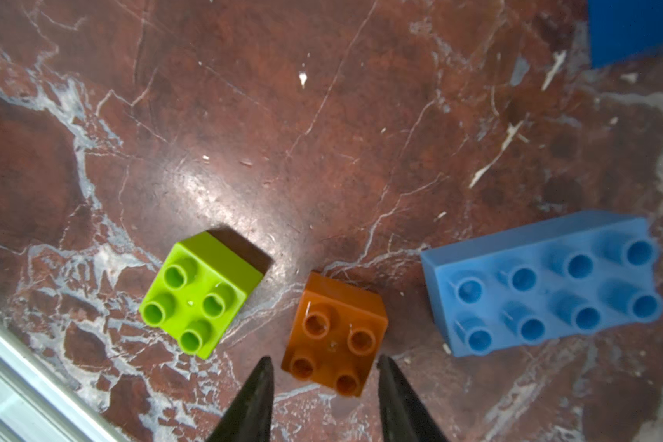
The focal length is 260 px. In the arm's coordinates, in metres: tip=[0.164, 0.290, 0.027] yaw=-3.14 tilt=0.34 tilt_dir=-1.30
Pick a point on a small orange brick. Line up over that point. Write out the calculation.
Small orange brick: pixel (335, 333)
Where the gripper would land: (326, 367)
Error right in the picture ≈ 0.003 m
Error up in the picture ≈ 0.014 m
Picture right, in the arm's axes = (cos(yaw), sin(yaw)) = (cos(-3.14), sin(-3.14)) = (-1.000, -0.002)
Picture up, in the arm's axes = (-sin(yaw), cos(yaw)) = (0.002, -1.000)
Move = error right · picture right + error up · picture up = 0.003 · (-1.000, -0.002) + 0.014 · (0.002, -1.000) = (-0.003, -0.014) m
New position = tip + move = (0.164, 0.290) + (-0.003, -0.014) = (0.161, 0.276) m
Distance to move = √((-0.003)² + (-0.014)²) = 0.014 m
Lined up already (within 0.02 m)? 0.014 < 0.02, so yes
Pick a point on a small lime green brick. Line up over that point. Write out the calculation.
Small lime green brick: pixel (198, 292)
Where the gripper would land: (326, 367)
Error right in the picture ≈ -0.048 m
Error up in the picture ≈ 0.025 m
Picture right, in the arm's axes = (cos(yaw), sin(yaw)) = (cos(-3.14), sin(-3.14)) = (-1.000, -0.002)
Picture up, in the arm's axes = (-sin(yaw), cos(yaw)) = (0.002, -1.000)
Move = error right · picture right + error up · picture up = -0.048 · (-1.000, -0.002) + 0.025 · (0.002, -1.000) = (0.048, -0.025) m
New position = tip + move = (0.164, 0.290) + (0.048, -0.025) = (0.212, 0.265) m
Distance to move = √(0.048² + (-0.025)²) = 0.054 m
Lined up already (within 0.02 m)? 0.054 ≥ 0.02, so no
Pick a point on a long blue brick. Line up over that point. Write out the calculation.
Long blue brick: pixel (540, 282)
Where the gripper would land: (326, 367)
Error right in the picture ≈ 0.069 m
Error up in the picture ≈ 0.034 m
Picture right, in the arm's axes = (cos(yaw), sin(yaw)) = (cos(-3.14), sin(-3.14)) = (-1.000, -0.002)
Picture up, in the arm's axes = (-sin(yaw), cos(yaw)) = (0.002, -1.000)
Move = error right · picture right + error up · picture up = 0.069 · (-1.000, -0.002) + 0.034 · (0.002, -1.000) = (-0.069, -0.034) m
New position = tip + move = (0.164, 0.290) + (-0.069, -0.034) = (0.095, 0.256) m
Distance to move = √((-0.069)² + (-0.034)²) = 0.077 m
Lined up already (within 0.02 m)? 0.077 ≥ 0.02, so no
